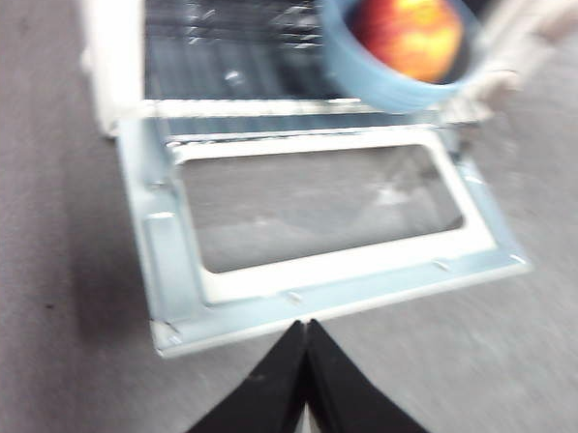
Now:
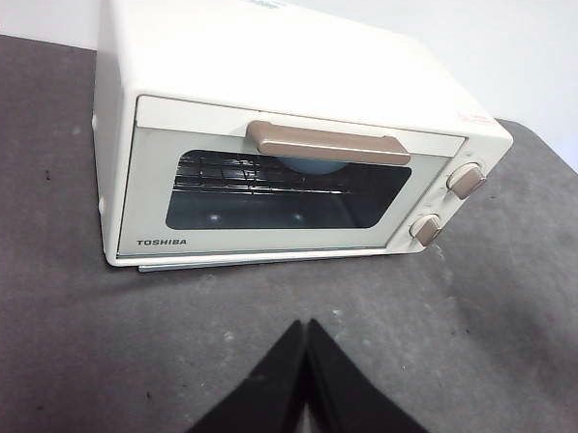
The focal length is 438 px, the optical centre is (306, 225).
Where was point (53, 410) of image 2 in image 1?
[66, 308]
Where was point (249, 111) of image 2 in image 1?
out of view
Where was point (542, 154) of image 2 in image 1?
out of view
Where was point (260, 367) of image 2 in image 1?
on the gripper
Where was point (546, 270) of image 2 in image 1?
out of view
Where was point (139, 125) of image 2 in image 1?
out of view
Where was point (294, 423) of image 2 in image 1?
on the gripper
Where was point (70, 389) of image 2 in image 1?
[83, 283]
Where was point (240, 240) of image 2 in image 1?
[269, 105]
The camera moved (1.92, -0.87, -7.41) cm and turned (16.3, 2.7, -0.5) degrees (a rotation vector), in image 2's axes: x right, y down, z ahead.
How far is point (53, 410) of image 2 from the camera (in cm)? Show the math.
In image 1: (66, 308)
Lens distortion: small
With the camera's turn undone = (66, 308) rotated by (-16.3, -2.7, 0.5) degrees = (10, 451)
Parallax in x = 10 - 53 = -43 px
Pixels from centre = 10 - 306 = -296 px
Depth = (focal length × move right - pixels from centre × move ahead) / parallax = (438 × 1.92 - (-296) × (-7.41)) / (-43) = (840.96 - 2193.36) / (-43) = -1352.4 / (-43) = 31.5 cm
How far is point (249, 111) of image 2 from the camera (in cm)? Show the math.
In image 1: out of view, so can't triangulate
Estimated depth ≈ 30.6 cm
